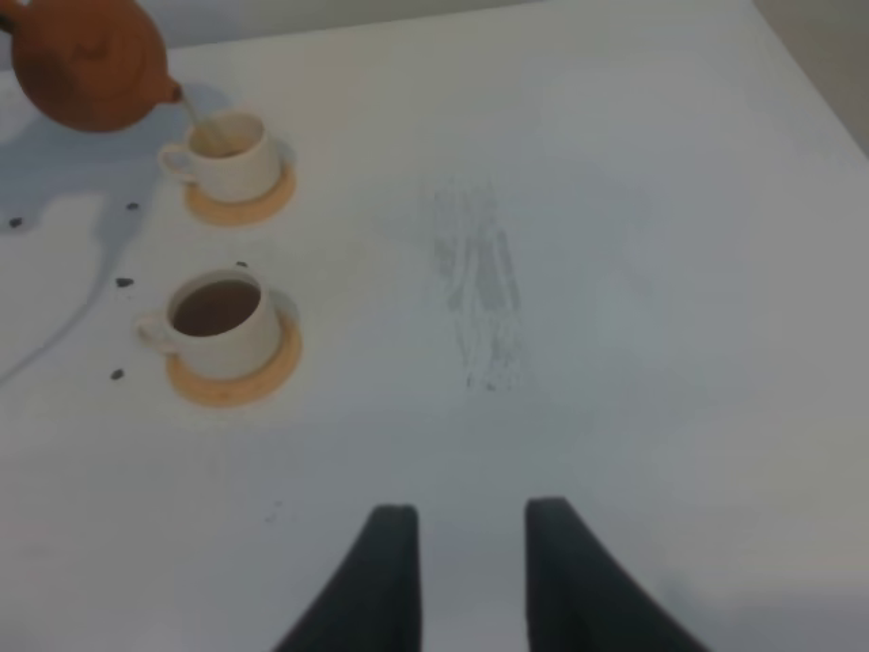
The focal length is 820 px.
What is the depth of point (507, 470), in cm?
38.2
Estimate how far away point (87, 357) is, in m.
0.451
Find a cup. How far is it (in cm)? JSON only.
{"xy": [219, 322], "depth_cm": 42.4}
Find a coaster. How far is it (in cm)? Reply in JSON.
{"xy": [200, 390], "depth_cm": 42.4}
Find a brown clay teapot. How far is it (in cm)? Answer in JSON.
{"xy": [88, 57], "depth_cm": 40.6}
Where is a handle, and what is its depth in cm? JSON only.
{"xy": [150, 329], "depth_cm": 42.9}
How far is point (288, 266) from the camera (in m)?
0.485
